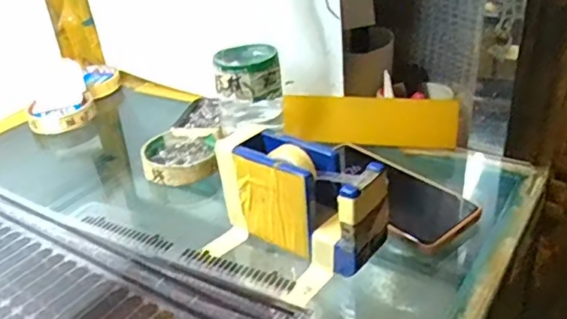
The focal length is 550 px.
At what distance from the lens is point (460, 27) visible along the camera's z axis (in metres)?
0.597

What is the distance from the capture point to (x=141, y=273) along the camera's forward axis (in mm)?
437

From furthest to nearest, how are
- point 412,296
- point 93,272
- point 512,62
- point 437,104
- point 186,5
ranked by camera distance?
point 186,5 > point 412,296 > point 437,104 > point 512,62 > point 93,272

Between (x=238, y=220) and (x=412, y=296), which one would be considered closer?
(x=238, y=220)

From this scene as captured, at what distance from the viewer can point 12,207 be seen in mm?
537

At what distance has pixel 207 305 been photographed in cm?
40.0

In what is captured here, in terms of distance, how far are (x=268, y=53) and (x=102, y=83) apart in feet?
1.142

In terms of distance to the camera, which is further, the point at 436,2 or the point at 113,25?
the point at 113,25

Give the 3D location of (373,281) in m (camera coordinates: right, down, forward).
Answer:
(0.106, 0.143, 0.645)

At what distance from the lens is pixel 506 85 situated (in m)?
0.512

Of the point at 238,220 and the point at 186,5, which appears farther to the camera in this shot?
the point at 186,5

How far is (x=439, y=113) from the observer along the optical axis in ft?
1.852

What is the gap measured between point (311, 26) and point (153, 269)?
0.301 metres

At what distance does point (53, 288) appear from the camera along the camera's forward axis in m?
0.432

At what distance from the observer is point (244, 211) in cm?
45.7

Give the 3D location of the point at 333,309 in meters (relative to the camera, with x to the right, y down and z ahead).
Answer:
(0.058, 0.173, 0.630)

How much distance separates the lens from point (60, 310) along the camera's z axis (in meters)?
0.410

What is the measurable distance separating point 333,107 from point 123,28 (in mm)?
368

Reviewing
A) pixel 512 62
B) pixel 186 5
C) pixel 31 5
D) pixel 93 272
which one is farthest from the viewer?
pixel 31 5

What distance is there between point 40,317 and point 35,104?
1.295 ft

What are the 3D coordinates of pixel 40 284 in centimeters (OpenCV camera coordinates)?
(-19.3, 9.9, 43.7)

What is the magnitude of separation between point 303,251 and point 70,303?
0.182m

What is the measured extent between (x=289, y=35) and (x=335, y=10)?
0.081 meters
